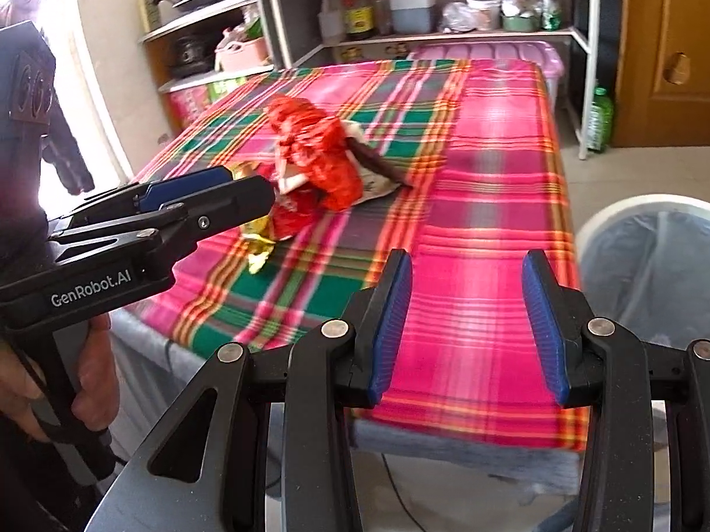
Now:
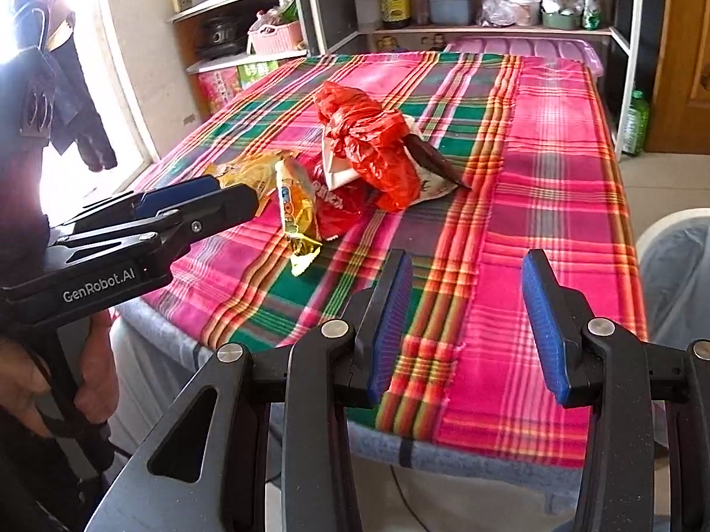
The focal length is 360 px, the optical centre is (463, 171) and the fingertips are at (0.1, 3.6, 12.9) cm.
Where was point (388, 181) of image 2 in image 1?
[331, 182]
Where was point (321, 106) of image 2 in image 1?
[272, 117]
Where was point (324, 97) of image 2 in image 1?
[274, 108]
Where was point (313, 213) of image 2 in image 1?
[269, 216]
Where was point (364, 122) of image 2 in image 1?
[308, 128]
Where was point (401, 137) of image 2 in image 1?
[341, 141]
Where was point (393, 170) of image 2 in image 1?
[335, 171]
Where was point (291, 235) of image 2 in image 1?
[248, 236]
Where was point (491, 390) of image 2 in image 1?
[425, 370]
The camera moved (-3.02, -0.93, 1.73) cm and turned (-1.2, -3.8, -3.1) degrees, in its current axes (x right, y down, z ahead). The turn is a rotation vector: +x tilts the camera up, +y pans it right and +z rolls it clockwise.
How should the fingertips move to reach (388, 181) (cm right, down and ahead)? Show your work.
Same point in image 1: (331, 182)
Lens distortion: too large to triangulate
Depth: about 25.2 cm
Right of the camera: about -5.4 cm
Down from the camera: about 0.7 cm
From the fingertips = (right, down, depth) - fingertips = (-5.4, 0.7, 25.2) - (0.1, 3.6, 12.9) = (-5.5, -2.9, 12.3) cm
If I closed now, would that point be between the fingertips? no
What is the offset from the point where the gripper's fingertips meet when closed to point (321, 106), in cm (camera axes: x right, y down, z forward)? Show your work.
Same point in image 1: (272, 117)
Lens distortion: too large to triangulate
Depth: about 27.0 cm
Right of the camera: about -11.4 cm
Down from the camera: about -5.2 cm
From the fingertips = (right, down, depth) - fingertips = (-11.4, -5.2, 27.0) - (0.1, 3.6, 12.9) = (-11.5, -8.8, 14.1) cm
If I closed now, would that point be between the fingertips? no
